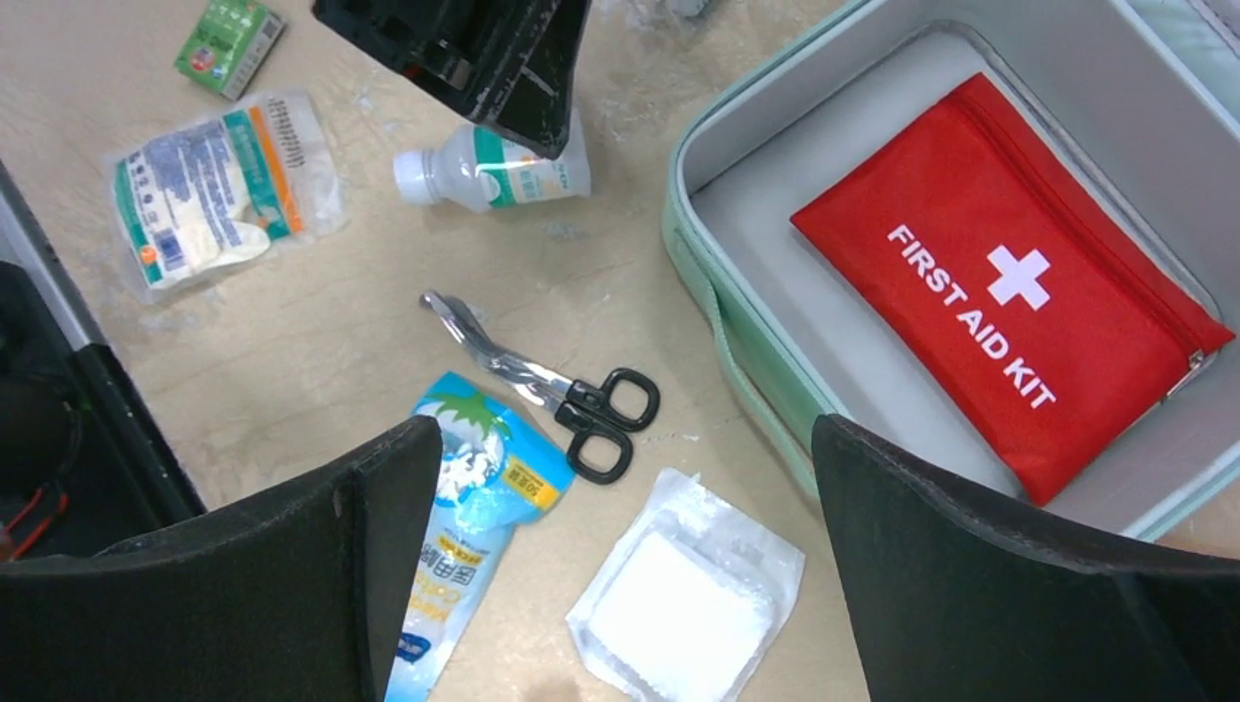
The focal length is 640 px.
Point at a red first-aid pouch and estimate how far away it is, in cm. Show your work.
Pixel: (1056, 335)
Opposite edges: (889, 143), (1135, 421)
Size in the image = √((1135 − 889)² + (421 − 143)²) = 371 px
Physical size ≈ 18.6 cm
Distance from the camera = focal length × physical size ÷ size in the image = 640 × 18.6 ÷ 371 = 32.1 cm
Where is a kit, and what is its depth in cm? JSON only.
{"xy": [949, 215], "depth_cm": 33.0}
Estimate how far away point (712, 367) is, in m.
0.349
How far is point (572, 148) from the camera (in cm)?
32.1
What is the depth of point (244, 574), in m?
0.075
